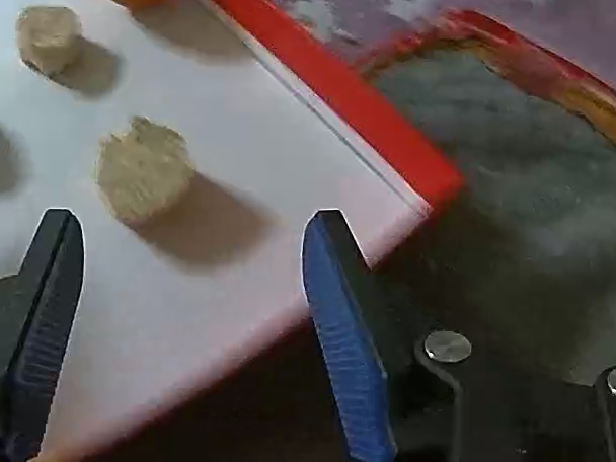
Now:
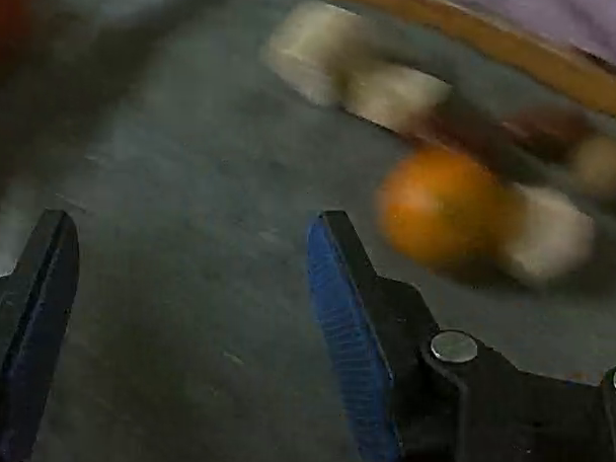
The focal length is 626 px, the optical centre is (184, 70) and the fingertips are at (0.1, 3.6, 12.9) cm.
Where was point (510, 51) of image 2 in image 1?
out of view
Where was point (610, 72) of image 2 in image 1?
out of view
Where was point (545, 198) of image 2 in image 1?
out of view
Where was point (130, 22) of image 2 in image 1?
[571, 270]
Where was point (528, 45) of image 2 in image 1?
out of view
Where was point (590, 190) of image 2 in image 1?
out of view
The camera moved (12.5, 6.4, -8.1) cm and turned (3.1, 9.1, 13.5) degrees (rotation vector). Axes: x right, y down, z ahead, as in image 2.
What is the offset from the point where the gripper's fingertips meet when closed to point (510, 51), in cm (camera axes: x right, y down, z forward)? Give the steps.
Match in image 1: out of view, so can't triangulate
Depth by eye ≈ 21.4 cm
Right of the camera ≈ 12.3 cm
Down from the camera ≈ -0.7 cm
From the fingertips = (right, down, depth) − fingertips = (12.3, -0.7, 21.4) − (0.1, 3.6, 12.9) = (12.2, -4.3, 8.5) cm
Between the fingers? no
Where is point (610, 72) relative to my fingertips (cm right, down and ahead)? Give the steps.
Match in image 1: out of view, so can't triangulate
Depth by eye ≈ 19.9 cm
Right of the camera ≈ 16.3 cm
Down from the camera ≈ 0.1 cm
From the fingertips = (right, down, depth) − fingertips = (16.3, 0.1, 19.9) − (0.1, 3.6, 12.9) = (16.2, -3.5, 7.0) cm
Between the fingers? no
